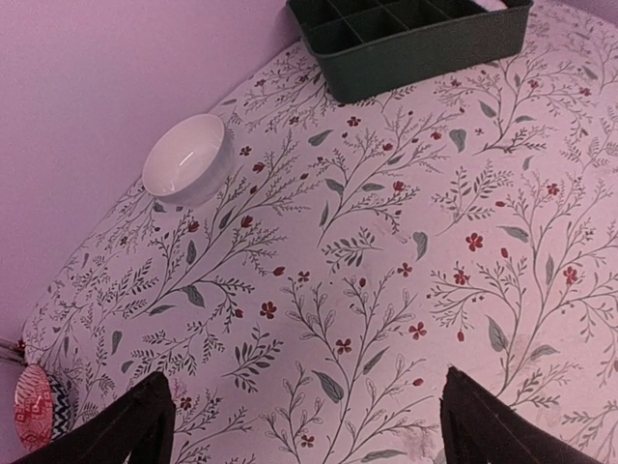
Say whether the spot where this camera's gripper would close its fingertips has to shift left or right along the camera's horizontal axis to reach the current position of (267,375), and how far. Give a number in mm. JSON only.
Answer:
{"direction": "left", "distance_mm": 34}

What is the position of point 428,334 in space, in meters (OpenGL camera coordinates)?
(0.098, -0.086, -0.243)

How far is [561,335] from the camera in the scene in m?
0.201

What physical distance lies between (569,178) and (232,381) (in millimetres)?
384

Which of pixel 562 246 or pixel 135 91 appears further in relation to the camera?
pixel 135 91

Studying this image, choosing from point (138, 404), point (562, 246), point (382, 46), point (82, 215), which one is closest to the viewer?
point (138, 404)

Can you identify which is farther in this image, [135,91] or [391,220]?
[135,91]

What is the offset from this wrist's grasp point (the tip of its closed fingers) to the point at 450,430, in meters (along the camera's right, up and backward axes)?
(0.044, -0.011, 0.012)

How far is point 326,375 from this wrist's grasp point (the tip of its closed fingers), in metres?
0.176

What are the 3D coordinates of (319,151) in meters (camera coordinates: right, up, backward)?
(0.015, 0.087, -0.372)

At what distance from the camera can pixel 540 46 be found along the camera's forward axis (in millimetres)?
345

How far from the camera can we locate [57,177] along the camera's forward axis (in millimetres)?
377

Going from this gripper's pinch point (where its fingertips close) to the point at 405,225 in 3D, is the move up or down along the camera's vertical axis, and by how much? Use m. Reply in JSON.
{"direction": "up", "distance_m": 0.053}

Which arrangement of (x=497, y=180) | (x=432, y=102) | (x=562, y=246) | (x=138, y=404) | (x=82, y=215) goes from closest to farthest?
(x=138, y=404)
(x=562, y=246)
(x=497, y=180)
(x=432, y=102)
(x=82, y=215)

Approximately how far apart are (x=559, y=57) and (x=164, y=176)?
56.6cm

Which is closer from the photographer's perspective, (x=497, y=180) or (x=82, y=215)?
(x=497, y=180)

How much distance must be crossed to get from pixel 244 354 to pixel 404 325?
14.5 cm

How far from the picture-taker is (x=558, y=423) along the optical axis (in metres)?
0.170

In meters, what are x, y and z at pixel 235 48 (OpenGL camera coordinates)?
(-0.113, 0.283, -0.463)

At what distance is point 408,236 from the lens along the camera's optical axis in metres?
0.289

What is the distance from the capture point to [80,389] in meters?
0.323

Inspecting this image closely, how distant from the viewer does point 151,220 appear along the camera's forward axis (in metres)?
0.413

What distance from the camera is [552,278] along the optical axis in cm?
22.4

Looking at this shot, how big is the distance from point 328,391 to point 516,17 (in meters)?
0.459

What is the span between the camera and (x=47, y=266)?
424 mm

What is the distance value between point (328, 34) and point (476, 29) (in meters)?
0.199

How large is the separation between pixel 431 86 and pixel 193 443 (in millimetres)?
477
